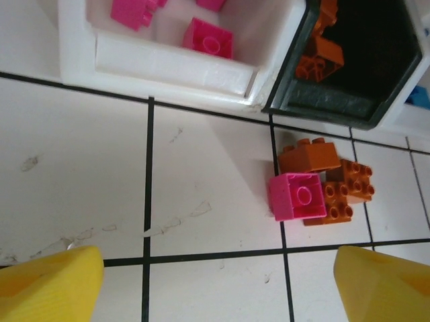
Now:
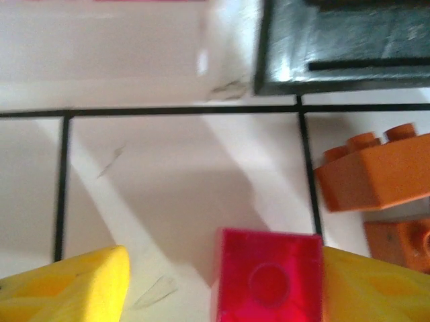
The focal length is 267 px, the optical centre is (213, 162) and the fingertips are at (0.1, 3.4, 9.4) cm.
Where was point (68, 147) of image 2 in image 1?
[152, 122]
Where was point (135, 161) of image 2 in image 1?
[190, 137]
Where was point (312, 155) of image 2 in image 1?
[275, 149]
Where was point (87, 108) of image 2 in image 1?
[166, 102]
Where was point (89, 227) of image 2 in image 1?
[165, 171]
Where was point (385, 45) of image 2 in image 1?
[317, 101]
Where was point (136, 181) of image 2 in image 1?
[190, 148]
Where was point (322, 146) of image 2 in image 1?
[280, 145]
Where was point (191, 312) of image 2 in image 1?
[219, 221]
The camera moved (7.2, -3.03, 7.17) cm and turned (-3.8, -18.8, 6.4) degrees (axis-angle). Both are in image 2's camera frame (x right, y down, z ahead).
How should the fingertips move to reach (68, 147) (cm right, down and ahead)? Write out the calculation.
Same point in image 1: (152, 122)
Lens distortion: small
Without the rotation = (152, 122) rotated by (3.8, 18.8, -6.4) degrees = (235, 107)
Parallax in x = 235 - 68 = 167 px
Pixels from centre = 235 - 213 = 22 px
Depth = (focal length * move right - pixels from centre * move ahead) / parallax = (267 * 7.2 - 22 * 7.17) / 167 = (1922.4 - 157.74) / 167 = 1764.66 / 167 = 10.6 cm
Right of the camera = (x - centre x) * depth / focal length = (68 - 213) * 10.6 / 267 = -5.8 cm
Down from the camera = (y - centre y) * depth / focal length = (147 - 162) * 10.6 / 267 = -0.6 cm
Offset = (right, down, depth) - fingertips = (-5.8, -0.6, 10.6) - (0.1, 3.4, 9.4) = (-5.9, -4.0, 1.2) cm
Would closing now pinch that exact spot? no
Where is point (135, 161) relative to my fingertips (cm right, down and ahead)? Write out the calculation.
Same point in image 1: (190, 137)
Lens distortion: small
Without the rotation = (190, 137) rotated by (3.8, 18.8, -6.4) degrees = (275, 116)
Parallax in x = 275 - 135 = 140 px
Pixels from centre = 275 - 213 = 62 px
Depth = (focal length * move right - pixels from centre * move ahead) / parallax = (267 * 7.2 - 62 * 7.17) / 140 = (1922.4 - 444.54) / 140 = 1477.86 / 140 = 10.6 cm
Right of the camera = (x - centre x) * depth / focal length = (135 - 213) * 10.6 / 267 = -3.1 cm
Down from the camera = (y - centre y) * depth / focal length = (161 - 162) * 10.6 / 267 = 0.0 cm
Offset = (right, down, depth) - fingertips = (-3.1, 0.0, 10.6) - (0.1, 3.4, 9.4) = (-3.2, -3.4, 1.2) cm
Would closing now pinch that exact spot? no
